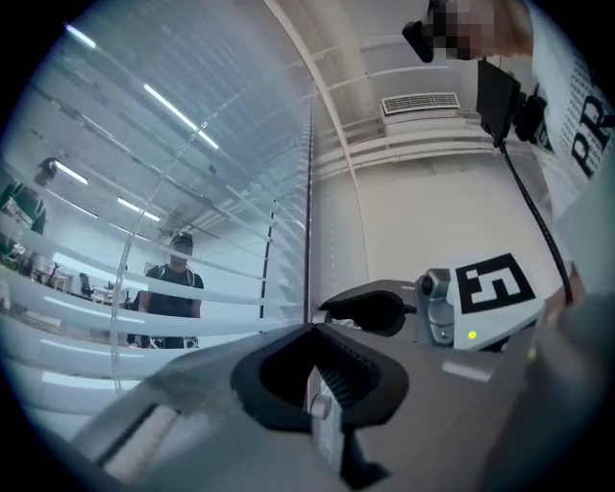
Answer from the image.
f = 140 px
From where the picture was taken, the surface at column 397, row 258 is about 1.3 metres away.
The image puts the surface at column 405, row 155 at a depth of 1.4 metres.
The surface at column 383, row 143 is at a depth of 1.3 metres.
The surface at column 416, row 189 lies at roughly 1.5 metres from the camera.
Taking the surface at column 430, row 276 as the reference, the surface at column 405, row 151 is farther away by 1.2 metres.
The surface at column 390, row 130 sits 1.2 metres from the camera.
